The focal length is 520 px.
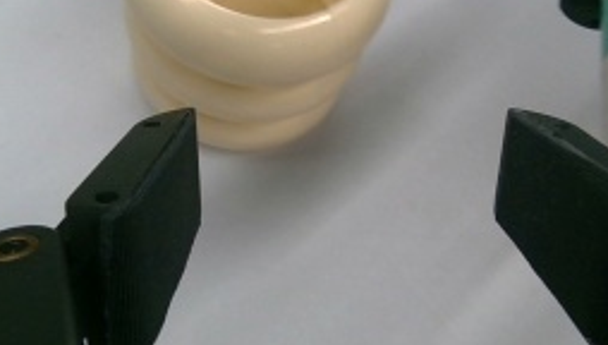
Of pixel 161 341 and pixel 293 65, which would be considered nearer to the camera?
pixel 293 65

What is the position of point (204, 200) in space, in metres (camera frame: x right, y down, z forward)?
(-0.046, 0.013, 0.245)

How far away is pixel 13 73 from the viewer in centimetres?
24.5

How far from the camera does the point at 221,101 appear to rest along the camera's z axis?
198 millimetres

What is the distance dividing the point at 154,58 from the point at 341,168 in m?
0.11

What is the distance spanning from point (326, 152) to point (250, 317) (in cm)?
8.8

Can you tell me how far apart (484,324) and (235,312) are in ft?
0.39

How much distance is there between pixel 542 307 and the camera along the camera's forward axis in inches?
10.28

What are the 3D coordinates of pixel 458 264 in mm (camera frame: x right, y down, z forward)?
(77, 46, 259)

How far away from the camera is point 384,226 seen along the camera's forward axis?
258 mm

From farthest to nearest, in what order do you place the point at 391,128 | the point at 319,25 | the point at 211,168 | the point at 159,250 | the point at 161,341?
the point at 391,128
the point at 211,168
the point at 161,341
the point at 319,25
the point at 159,250

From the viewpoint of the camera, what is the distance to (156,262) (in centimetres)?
8.4

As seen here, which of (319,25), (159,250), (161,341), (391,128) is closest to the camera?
(159,250)

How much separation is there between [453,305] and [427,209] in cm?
4.8

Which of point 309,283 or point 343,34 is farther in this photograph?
point 309,283

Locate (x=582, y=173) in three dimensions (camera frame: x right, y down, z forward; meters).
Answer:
(0.044, 0.000, 0.081)

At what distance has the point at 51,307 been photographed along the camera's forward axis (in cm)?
6.2

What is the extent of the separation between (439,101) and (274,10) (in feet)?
0.34

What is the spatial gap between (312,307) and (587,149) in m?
0.17

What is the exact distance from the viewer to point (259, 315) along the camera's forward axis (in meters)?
0.23

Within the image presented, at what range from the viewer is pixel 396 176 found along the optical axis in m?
0.27

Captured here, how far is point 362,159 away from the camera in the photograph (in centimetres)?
26.7

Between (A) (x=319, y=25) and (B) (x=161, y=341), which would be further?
(B) (x=161, y=341)
